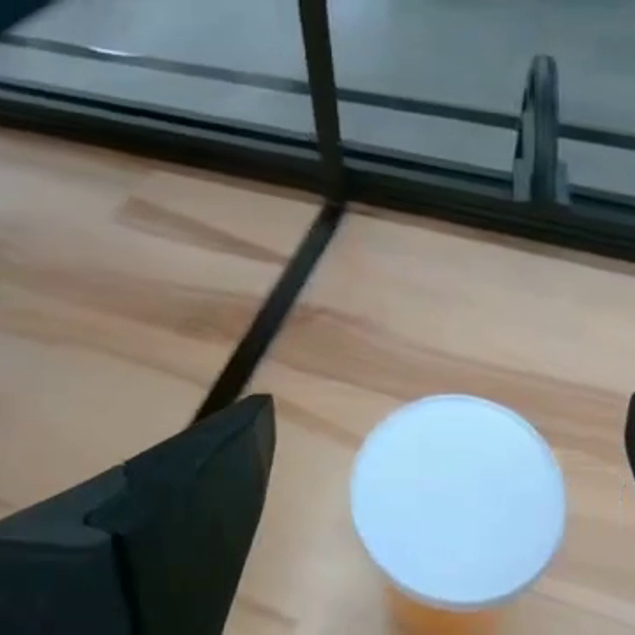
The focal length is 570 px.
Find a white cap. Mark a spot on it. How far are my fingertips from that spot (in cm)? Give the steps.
Where the fingertips would meet: at (458, 417), depth: about 10.9 cm
White cap: at (457, 487), depth: about 11.7 cm
Ahead = object depth - fingertip depth = 11.7 - 10.9 = 0.8 cm
Right of the fingertips: about 0.1 cm
Down from the fingertips: about 1.6 cm
Distance = sqrt(ahead^2 + right^2 + down^2) = sqrt(0.8^2 + 0.1^2 + 1.6^2) = 1.8 cm
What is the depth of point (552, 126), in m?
0.252
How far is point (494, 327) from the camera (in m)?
0.228
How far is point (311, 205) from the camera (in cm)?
27.8
